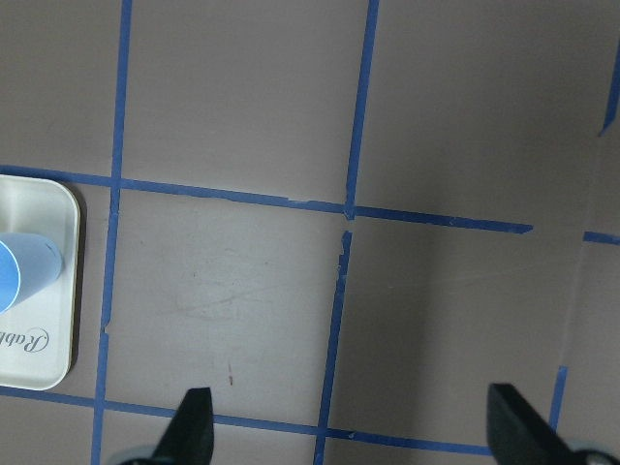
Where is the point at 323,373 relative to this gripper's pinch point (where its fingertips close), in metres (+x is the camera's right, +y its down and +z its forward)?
(-0.001, 0.090, 0.317)

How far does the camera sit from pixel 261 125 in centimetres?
45.1

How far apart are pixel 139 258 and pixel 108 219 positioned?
0.169 feet

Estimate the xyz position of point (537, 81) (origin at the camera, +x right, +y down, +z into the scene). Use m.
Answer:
(0.220, -0.150, 0.440)

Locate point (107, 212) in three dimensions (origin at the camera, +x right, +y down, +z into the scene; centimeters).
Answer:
(-21.3, -2.2, 46.5)

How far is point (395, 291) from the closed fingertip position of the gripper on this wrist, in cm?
31.4

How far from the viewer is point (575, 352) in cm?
46.7

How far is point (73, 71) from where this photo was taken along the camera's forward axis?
45.0 centimetres

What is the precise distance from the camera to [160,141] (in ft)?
1.495

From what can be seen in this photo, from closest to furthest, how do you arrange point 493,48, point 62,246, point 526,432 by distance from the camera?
point 526,432
point 493,48
point 62,246

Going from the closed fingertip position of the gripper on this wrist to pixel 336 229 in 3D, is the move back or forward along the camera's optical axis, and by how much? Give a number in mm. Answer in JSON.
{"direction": "forward", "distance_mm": 300}

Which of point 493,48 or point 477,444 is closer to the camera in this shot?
point 493,48

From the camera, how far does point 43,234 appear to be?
466mm

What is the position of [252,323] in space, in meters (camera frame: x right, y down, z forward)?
(-0.064, 0.094, 0.473)

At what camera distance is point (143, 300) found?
1.555 ft

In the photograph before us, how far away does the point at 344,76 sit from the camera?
444 millimetres

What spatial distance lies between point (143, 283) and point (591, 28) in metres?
0.514

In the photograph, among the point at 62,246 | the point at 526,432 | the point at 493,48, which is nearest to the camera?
the point at 526,432

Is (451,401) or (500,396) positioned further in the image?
(451,401)

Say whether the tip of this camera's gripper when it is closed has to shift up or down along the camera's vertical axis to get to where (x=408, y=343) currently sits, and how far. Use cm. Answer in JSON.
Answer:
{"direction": "down", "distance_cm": 5.7}

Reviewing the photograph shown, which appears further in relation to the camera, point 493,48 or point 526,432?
point 493,48

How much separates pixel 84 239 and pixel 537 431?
0.463 m

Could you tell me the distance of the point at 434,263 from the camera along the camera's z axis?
46.1 centimetres

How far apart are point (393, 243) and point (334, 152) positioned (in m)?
0.111

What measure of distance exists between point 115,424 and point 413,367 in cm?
32.8

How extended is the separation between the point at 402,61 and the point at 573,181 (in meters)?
0.208

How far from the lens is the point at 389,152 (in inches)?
17.74
